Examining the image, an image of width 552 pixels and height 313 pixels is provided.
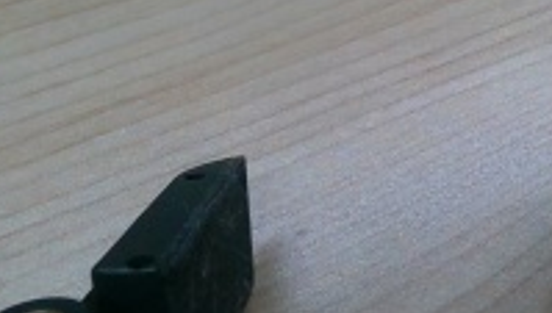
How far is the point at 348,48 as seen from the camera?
0.133 metres

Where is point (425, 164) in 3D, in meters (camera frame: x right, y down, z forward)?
(0.030, 0.002, 0.116)

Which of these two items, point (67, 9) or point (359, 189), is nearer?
point (359, 189)

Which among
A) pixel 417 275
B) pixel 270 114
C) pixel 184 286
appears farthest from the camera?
pixel 270 114

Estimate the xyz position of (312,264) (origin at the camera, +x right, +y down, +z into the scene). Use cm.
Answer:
(0.7, 2.0, 10.9)

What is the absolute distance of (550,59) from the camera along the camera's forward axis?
12.4 centimetres

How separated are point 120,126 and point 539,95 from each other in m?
0.087

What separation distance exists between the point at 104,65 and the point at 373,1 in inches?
2.43

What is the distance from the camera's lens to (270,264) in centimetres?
11.0

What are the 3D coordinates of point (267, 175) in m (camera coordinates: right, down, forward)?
(-0.001, 0.004, 0.119)

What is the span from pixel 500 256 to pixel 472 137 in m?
0.026

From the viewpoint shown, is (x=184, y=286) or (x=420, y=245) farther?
(x=420, y=245)

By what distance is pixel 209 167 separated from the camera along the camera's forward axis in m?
0.091

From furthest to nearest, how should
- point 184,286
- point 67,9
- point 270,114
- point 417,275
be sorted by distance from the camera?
point 67,9 > point 270,114 > point 417,275 > point 184,286

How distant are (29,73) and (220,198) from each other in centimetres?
7.6

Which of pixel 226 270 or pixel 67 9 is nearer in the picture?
pixel 226 270

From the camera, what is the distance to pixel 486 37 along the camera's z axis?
0.424ft

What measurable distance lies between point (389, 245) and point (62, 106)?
0.075 m

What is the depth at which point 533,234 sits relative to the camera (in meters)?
0.105

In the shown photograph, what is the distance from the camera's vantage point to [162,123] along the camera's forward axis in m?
0.129

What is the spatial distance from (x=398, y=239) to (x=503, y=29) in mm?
57

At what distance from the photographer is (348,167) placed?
0.118 m

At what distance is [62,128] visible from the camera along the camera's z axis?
131mm
